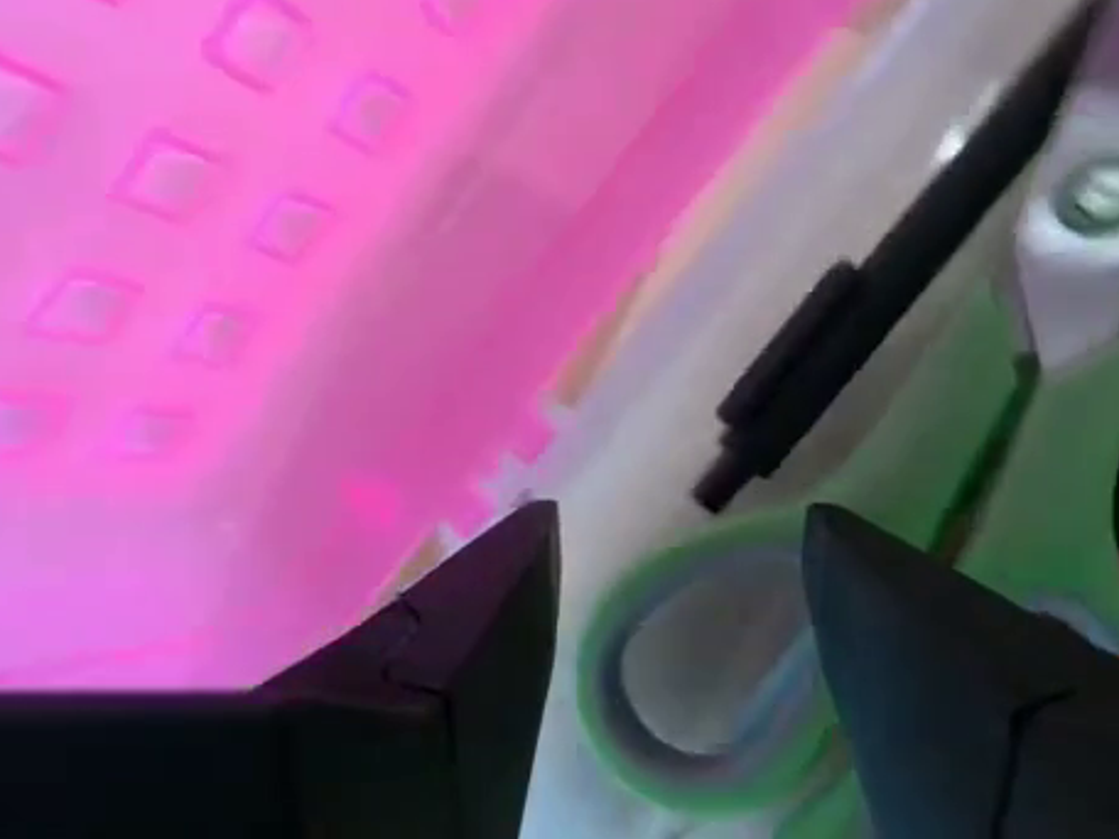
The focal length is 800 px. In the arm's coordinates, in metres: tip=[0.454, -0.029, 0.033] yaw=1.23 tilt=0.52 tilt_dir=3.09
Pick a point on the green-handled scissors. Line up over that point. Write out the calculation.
Green-handled scissors: at (990, 398)
Spot straight below the gripper: (708, 540)
Error right in the picture ≈ 0.043 m
Error up in the picture ≈ 0.020 m
Picture right, in the arm's axes = (cos(yaw), sin(yaw)) = (cos(1.23), sin(1.23)) = (0.334, 0.942)
Picture up, in the arm's axes = (-sin(yaw), cos(yaw)) = (-0.942, 0.334)
Move = error right · picture right + error up · picture up = 0.043 · (0.334, 0.942) + 0.020 · (-0.942, 0.334) = (-0.004, 0.047) m
New position = tip + move = (0.454, -0.029) + (-0.004, 0.047) = (0.450, 0.018) m
Distance to move = √((-0.004)² + 0.047²) = 0.047 m
Already lined up (within 0.02 m)? 0.047 ≥ 0.02, so no
